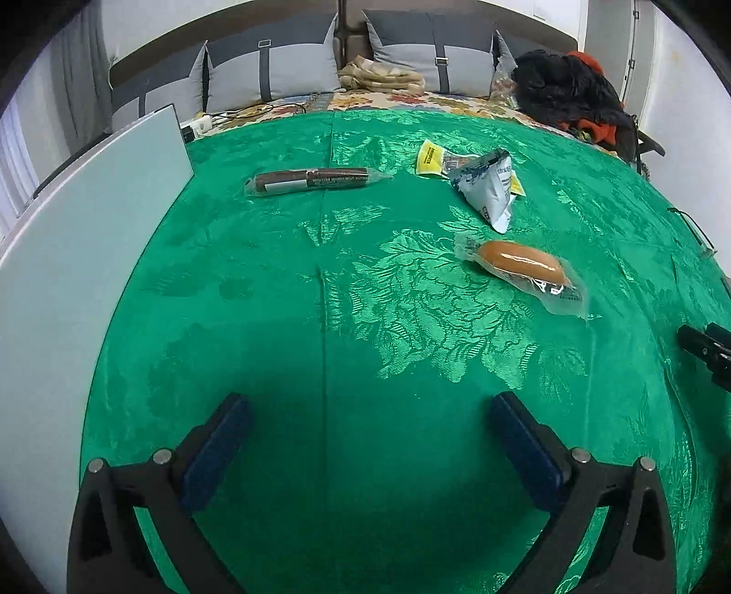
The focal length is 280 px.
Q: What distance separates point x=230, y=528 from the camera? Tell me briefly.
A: I'd estimate 0.079 m.
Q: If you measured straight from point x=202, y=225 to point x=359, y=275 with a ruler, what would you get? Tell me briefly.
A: I get 0.145 m.
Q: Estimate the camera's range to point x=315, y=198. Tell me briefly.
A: I'd say 0.204 m.
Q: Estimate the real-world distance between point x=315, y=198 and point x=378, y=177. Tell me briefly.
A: ~0.054 m
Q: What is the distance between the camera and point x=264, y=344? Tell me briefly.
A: About 0.129 m from the camera.
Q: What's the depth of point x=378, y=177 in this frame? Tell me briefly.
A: Maybe 0.209 m.
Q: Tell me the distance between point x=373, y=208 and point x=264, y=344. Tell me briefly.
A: Estimated: 0.124 m.
